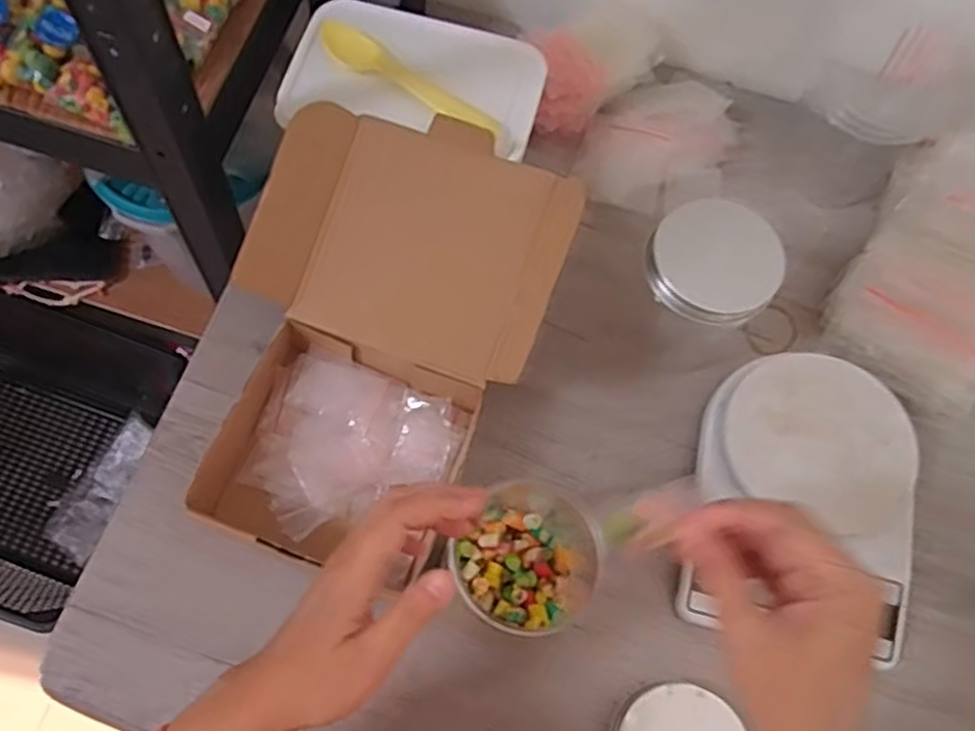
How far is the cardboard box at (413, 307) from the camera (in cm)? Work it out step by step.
Edges: (449, 120), (285, 555)
Real span ≈ 33.4 cm
Span in the image = sqrt((449 - 285)^2 + (555 - 120)^2) = 465 px
Focal length ≈ 710 px
Distance from the camera = focal length * real span / span in the image = 710 * 33.4 / 465 = 51.0 cm
